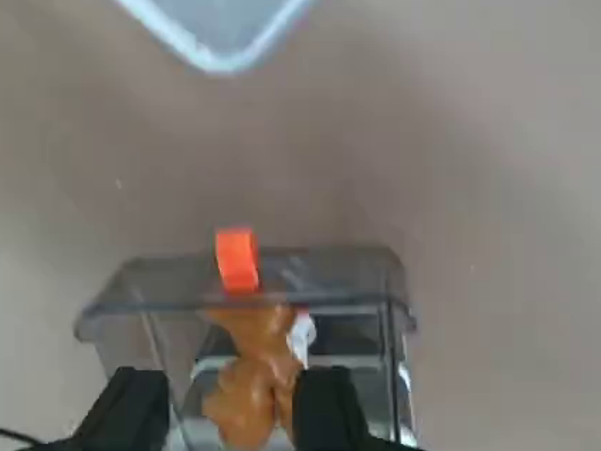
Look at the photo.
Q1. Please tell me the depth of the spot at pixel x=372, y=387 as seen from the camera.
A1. approx. 307 mm

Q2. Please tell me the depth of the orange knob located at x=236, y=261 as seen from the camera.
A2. approx. 210 mm

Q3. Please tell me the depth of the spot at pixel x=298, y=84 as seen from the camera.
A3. approx. 302 mm

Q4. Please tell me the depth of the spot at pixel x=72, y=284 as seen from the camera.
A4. approx. 381 mm

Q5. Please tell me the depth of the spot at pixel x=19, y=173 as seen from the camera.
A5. approx. 344 mm

